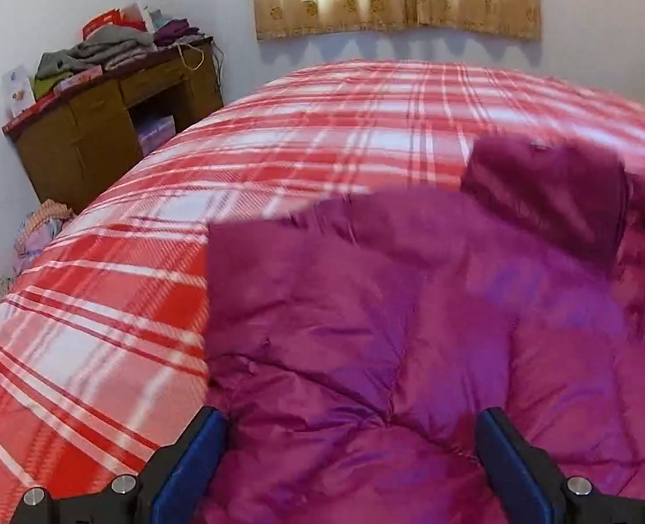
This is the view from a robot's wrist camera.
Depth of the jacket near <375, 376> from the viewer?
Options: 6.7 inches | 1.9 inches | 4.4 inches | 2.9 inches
4.4 inches

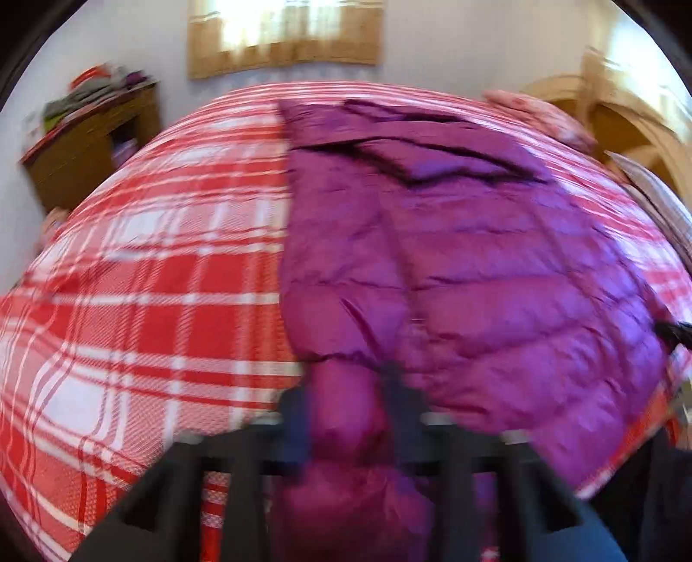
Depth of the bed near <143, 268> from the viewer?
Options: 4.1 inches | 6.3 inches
6.3 inches

